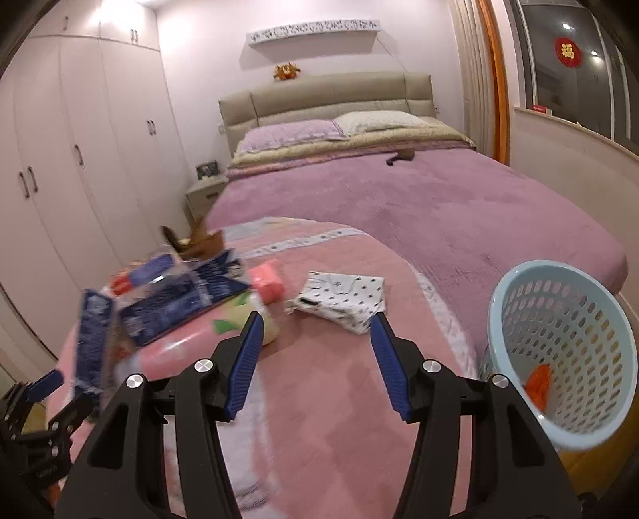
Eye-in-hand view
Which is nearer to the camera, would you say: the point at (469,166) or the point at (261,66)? The point at (469,166).
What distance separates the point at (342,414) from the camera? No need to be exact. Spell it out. Sixteen centimetres.
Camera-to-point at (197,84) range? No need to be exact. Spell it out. One hundred sixty-three centimetres.
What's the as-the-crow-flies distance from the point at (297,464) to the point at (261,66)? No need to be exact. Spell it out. Two hundred forty-three centimetres.
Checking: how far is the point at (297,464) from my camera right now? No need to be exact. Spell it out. Thirteen centimetres.
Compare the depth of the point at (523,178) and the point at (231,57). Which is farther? The point at (231,57).
